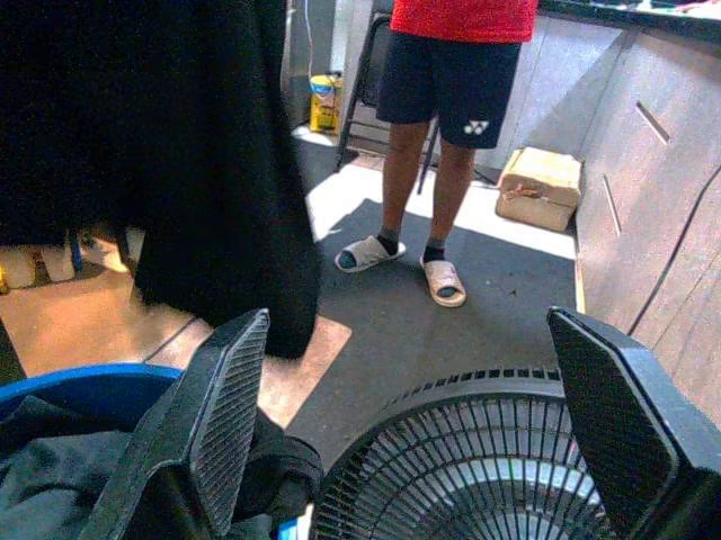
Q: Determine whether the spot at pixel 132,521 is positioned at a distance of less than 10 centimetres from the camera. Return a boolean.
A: true
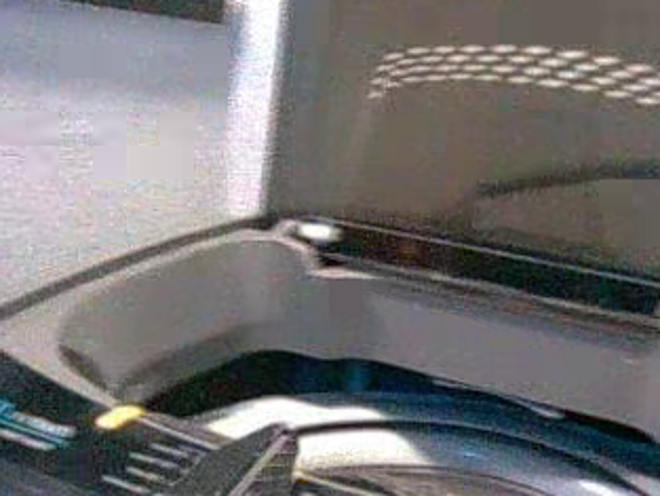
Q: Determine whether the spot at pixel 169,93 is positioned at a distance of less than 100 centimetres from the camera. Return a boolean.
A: true
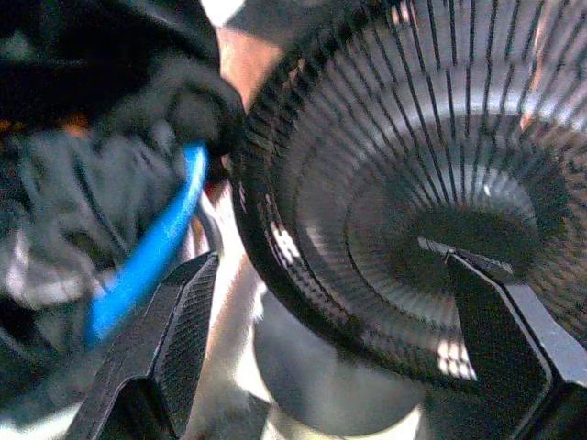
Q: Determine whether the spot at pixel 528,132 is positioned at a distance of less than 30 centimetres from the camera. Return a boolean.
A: true
